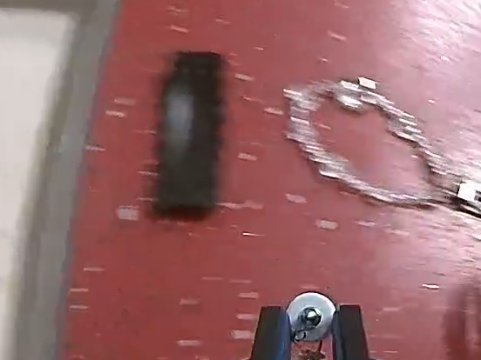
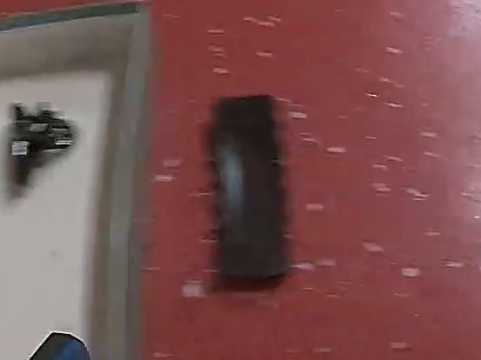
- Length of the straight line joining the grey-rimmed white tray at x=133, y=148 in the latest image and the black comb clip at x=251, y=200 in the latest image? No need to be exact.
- The distance is about 5 centimeters.
